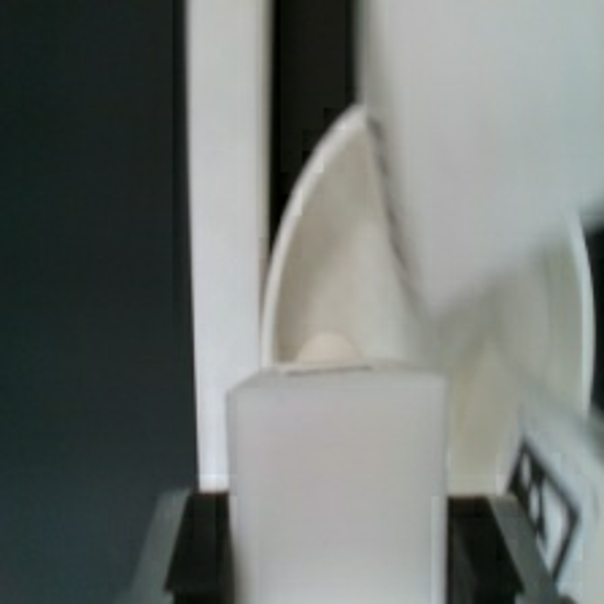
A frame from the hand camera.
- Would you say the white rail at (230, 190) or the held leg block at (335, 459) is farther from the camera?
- The white rail.
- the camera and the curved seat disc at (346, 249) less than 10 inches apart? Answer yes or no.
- yes
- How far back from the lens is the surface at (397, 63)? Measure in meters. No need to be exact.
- Depth: 0.06 meters.
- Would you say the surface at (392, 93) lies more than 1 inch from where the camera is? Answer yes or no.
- yes
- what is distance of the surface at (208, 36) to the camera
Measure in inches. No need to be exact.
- About 5 inches.
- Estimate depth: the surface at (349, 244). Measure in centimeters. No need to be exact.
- I'd say 15 centimeters.
